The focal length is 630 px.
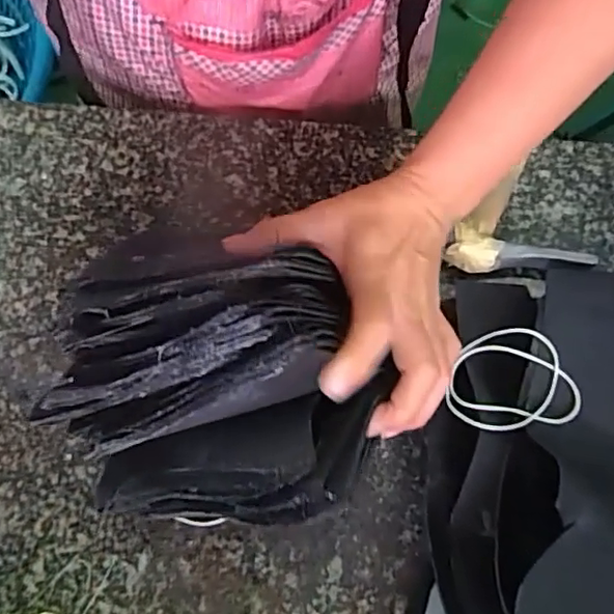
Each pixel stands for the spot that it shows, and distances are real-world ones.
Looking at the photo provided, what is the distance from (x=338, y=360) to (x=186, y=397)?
6.8cm

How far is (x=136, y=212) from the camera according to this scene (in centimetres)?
41.2

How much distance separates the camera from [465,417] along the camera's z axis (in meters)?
0.33

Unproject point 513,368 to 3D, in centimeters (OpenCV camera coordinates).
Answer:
(11.4, 3.4, 34.7)

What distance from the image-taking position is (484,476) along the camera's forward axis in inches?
12.77

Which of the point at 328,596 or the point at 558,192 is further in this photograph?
the point at 558,192

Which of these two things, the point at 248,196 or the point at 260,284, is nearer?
the point at 260,284

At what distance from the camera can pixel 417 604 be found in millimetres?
332

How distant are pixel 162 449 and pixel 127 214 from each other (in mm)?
169

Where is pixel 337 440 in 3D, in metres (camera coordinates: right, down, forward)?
(0.013, 0.058, 0.272)

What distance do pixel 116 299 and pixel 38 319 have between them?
0.363ft

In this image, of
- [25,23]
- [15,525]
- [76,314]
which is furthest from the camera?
[25,23]

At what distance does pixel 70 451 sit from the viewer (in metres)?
0.36

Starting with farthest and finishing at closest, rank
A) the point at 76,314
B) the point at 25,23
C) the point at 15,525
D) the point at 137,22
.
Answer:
the point at 25,23 → the point at 137,22 → the point at 15,525 → the point at 76,314

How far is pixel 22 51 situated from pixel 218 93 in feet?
1.67

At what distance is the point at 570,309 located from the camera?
359 mm

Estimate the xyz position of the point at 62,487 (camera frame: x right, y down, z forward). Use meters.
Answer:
(-0.137, 0.101, 0.352)

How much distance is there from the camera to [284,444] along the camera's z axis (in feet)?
0.93

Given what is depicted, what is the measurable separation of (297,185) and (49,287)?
0.17m

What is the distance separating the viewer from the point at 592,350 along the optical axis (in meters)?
0.35

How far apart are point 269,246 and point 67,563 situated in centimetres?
20.3

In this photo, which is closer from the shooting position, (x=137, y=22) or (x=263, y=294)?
(x=263, y=294)

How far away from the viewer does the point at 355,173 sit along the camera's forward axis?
0.43 meters
